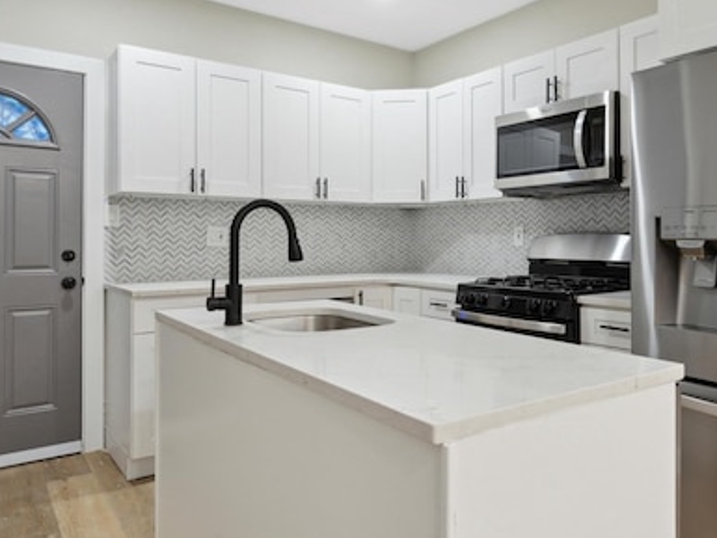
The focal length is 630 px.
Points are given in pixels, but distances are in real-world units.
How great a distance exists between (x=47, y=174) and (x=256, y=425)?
8.41 feet

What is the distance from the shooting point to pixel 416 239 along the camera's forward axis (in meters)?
4.74

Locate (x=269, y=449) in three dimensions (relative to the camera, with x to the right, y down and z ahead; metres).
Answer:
(-0.18, 0.38, 1.38)

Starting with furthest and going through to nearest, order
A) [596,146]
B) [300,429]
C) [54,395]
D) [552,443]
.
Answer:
1. [54,395]
2. [596,146]
3. [300,429]
4. [552,443]

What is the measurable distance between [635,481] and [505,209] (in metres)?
3.00

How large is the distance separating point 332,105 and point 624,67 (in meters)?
1.87

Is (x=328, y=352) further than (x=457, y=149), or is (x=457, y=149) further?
(x=457, y=149)

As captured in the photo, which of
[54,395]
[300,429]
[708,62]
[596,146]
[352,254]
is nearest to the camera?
[300,429]

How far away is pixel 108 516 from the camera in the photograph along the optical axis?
9.18 feet

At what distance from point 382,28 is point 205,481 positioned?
336 cm

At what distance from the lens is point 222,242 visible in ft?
13.1

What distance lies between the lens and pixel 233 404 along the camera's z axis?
5.14 ft

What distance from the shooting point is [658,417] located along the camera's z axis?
3.57 feet

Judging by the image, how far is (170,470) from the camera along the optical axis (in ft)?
6.84

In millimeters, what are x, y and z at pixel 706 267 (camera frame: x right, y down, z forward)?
(1120, -5, 1908)

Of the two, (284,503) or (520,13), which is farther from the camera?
(520,13)

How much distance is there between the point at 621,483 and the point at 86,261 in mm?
3162

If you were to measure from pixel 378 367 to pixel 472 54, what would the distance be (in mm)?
3496

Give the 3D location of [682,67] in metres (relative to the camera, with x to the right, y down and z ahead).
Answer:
(1.08, -0.67, 1.95)

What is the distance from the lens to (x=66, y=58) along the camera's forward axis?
3.43 meters

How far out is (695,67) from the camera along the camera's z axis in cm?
192

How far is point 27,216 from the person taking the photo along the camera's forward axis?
11.2 feet

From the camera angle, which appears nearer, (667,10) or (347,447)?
(347,447)
